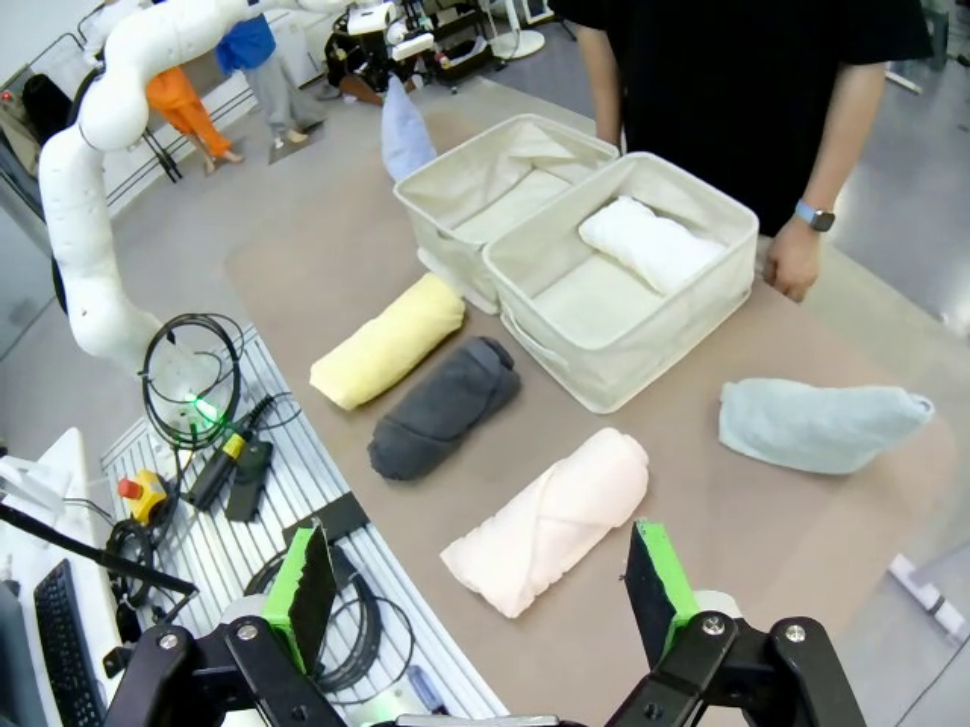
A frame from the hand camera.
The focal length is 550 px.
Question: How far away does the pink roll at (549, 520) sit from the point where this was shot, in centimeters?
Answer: 51.4

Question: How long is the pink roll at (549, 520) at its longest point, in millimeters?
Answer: 220

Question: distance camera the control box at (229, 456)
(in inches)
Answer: 36.1

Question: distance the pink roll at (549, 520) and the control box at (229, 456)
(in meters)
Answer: 0.664

